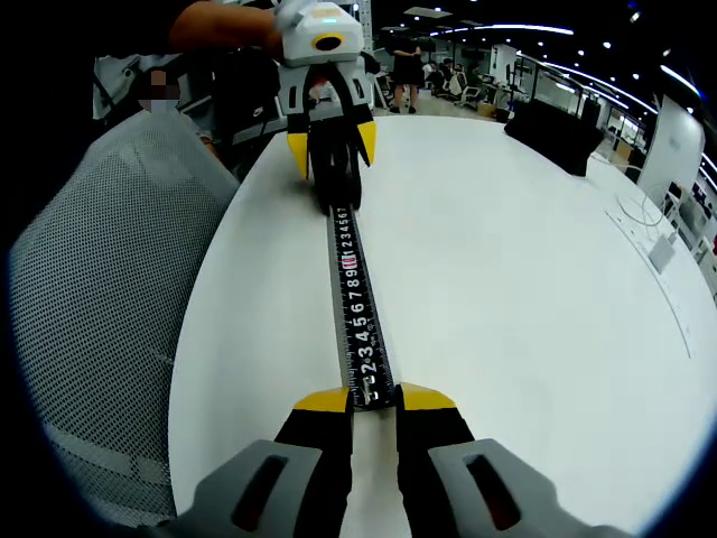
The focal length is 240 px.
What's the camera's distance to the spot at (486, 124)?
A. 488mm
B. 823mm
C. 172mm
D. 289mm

A

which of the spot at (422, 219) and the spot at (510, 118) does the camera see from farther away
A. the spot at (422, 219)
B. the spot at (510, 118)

B

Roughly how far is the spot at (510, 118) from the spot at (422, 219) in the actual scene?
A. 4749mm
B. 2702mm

A

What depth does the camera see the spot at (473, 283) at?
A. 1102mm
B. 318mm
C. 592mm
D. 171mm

D

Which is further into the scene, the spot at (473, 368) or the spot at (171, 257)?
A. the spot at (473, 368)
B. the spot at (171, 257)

B

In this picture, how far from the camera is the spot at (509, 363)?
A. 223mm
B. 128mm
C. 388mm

B

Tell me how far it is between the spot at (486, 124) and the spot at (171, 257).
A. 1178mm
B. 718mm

B

